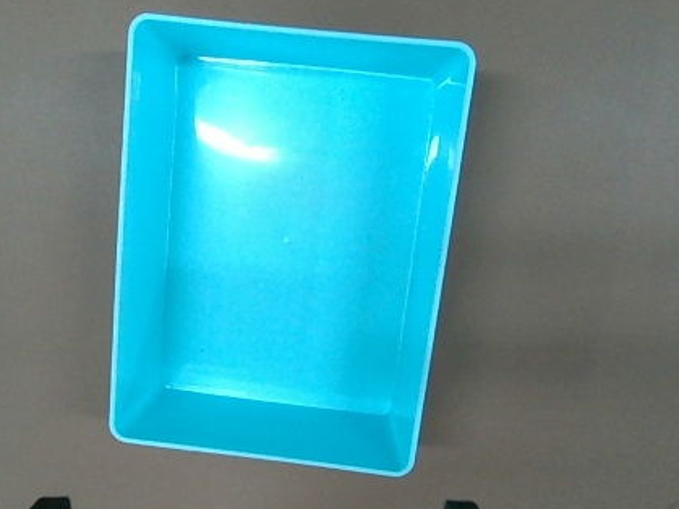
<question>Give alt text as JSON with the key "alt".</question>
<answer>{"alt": "Empty blue plastic bin on a grey-brown surface, viewed from above"}</answer>
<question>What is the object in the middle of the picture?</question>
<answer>It is an empty blue plastic bin.</answer>
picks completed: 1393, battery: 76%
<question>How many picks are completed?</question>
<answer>1393 picks</answer>
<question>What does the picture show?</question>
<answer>An empty, bright blue rectangular plastic bin sits on a plain grey-brown surface, seen from above.</answer>
<question>Can you estimate how far the blue container located at 284,237 is from the spot at pixel 117,185?</question>
<answer>155 millimetres.</answer>
<question>What's the as-the-crow-flies distance from the spot at pixel 347,365 to the spot at pixel 636,247?</question>
<answer>272 millimetres.</answer>
<question>Is the blue container located at 284,237 in excess of 900 millimetres from the lens? (yes/no)</question>
<answer>No.</answer>
